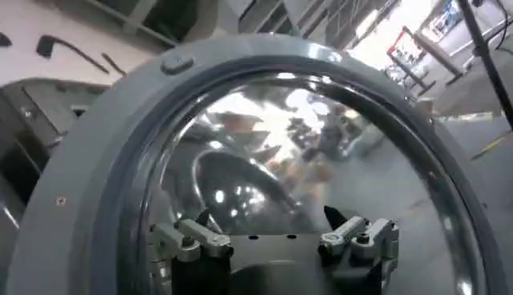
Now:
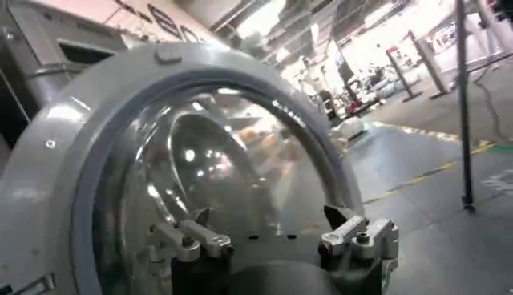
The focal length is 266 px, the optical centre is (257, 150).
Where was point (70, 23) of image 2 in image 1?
[83, 91]
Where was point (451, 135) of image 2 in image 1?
[484, 113]
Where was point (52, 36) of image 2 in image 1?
[66, 105]
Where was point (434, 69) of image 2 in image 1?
[440, 56]
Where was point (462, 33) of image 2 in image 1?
[464, 4]
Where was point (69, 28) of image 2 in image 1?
[82, 95]
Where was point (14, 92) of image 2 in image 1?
[38, 166]
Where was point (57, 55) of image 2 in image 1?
[72, 121]
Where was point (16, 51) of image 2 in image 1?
[34, 126]
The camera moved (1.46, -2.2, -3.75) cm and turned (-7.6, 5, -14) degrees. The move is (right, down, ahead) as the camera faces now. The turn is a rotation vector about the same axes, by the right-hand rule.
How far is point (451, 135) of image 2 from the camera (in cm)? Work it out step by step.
Match in image 1: (484, 113)
Lens distortion: small
Corrected for the turn = (484, 113) rotated by (7.6, -5, 14) degrees = (455, 131)
Parallax in x = 455 - 451 = 4 px, too small to triangulate
Estimated depth ~ 190.7 cm
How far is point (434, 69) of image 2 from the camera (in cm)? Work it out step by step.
Match in image 1: (440, 56)
Lens distortion: small
Corrected for the turn = (440, 56) rotated by (7.6, -5, 14) degrees = (436, 66)
Parallax in y = 66 - 69 = -3 px, too small to triangulate
Estimated depth ~ 326.4 cm
